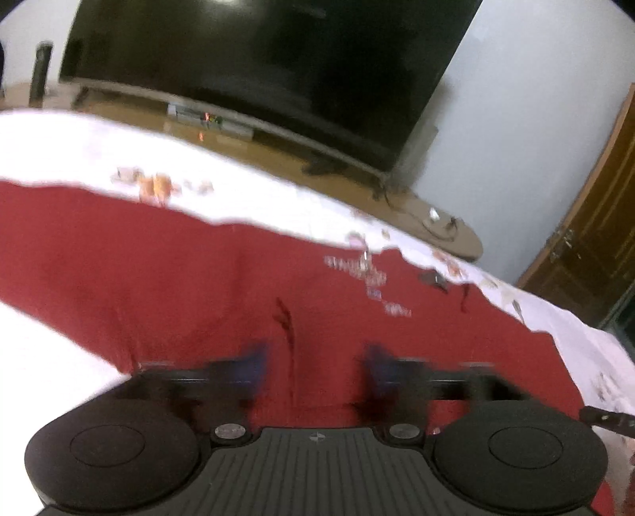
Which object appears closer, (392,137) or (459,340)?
(459,340)

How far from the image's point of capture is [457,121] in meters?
0.909

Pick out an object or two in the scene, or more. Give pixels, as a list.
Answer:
- white bedsheet (52, 139)

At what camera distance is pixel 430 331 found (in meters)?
0.240

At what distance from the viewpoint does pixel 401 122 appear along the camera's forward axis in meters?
0.707

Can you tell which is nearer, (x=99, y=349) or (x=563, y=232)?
(x=99, y=349)

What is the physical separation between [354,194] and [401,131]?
226mm

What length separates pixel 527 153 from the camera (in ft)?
3.089

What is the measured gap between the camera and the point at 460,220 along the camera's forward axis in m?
1.083

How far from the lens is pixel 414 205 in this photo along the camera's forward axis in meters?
0.921

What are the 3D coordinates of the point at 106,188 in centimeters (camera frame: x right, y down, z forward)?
(-17.7, -7.1, 19.6)

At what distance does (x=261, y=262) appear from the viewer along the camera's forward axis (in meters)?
0.210

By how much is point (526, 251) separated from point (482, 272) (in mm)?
1059

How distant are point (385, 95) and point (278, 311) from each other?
0.716 m

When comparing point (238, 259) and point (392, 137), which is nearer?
point (238, 259)

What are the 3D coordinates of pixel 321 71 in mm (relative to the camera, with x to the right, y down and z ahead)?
(7, -515, 635)

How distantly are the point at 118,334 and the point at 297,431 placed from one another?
10.5cm

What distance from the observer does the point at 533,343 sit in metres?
0.305
